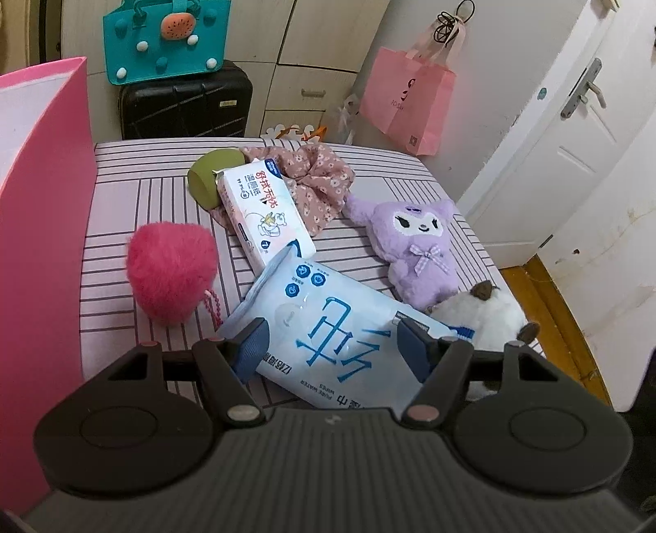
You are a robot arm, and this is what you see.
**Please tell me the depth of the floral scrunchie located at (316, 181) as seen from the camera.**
8.9 inches from the camera.

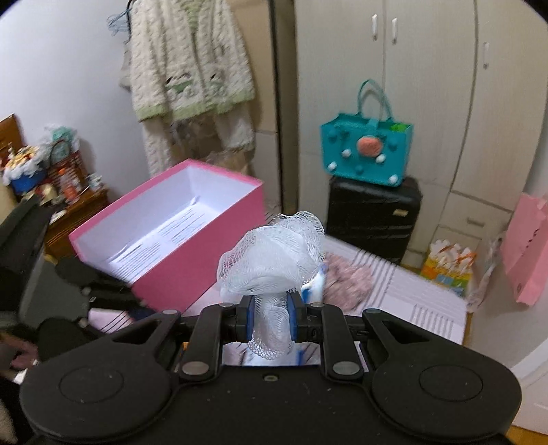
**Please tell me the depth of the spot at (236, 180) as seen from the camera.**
16.8 inches from the camera.

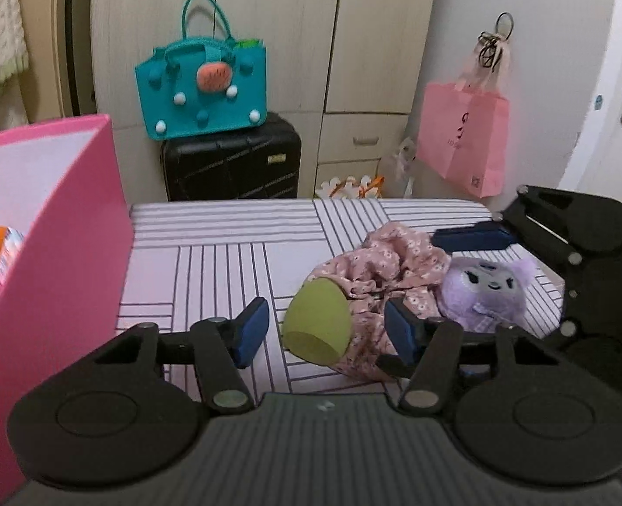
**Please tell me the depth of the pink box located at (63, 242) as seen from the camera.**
4.7 inches from the camera.

